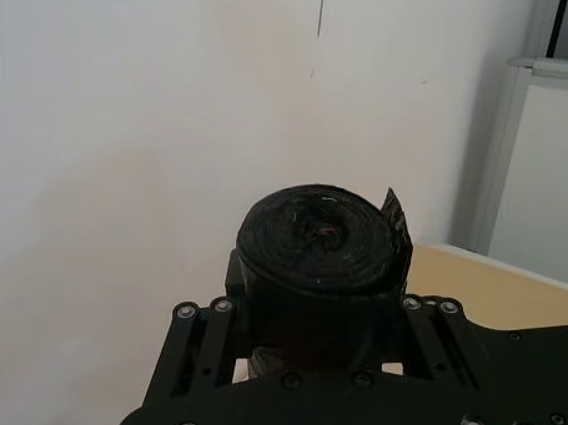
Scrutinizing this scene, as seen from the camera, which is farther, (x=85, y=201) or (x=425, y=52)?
(x=425, y=52)

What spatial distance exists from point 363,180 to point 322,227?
0.335 meters

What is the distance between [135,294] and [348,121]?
0.752 ft

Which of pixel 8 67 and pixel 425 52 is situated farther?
pixel 425 52

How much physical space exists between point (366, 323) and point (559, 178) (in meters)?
0.735

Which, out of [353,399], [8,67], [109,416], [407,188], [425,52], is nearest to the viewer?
[353,399]

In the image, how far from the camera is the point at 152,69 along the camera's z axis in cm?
23.1

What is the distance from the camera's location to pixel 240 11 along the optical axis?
26.3 centimetres

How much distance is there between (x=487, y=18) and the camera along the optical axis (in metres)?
0.661

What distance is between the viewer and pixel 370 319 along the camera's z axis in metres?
0.143

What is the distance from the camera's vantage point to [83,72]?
0.202m

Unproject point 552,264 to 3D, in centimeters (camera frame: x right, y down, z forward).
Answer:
(45.1, 8.8, 80.5)

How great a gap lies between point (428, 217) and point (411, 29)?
340mm

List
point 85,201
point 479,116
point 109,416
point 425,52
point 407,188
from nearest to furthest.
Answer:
1. point 85,201
2. point 109,416
3. point 425,52
4. point 407,188
5. point 479,116

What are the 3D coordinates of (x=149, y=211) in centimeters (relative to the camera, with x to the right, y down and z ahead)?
(-7.0, -0.1, 25.7)

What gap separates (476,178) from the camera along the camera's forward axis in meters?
0.855

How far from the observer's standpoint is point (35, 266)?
20.7 cm

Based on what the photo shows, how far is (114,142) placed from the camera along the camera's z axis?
22.6 centimetres

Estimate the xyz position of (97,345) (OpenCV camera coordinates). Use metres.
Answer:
(-0.093, 0.067, 0.248)

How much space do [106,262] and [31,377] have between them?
6.0cm

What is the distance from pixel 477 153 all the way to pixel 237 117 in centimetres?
66.5

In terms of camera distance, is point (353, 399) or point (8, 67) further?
point (8, 67)

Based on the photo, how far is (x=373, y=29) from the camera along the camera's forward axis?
394 mm
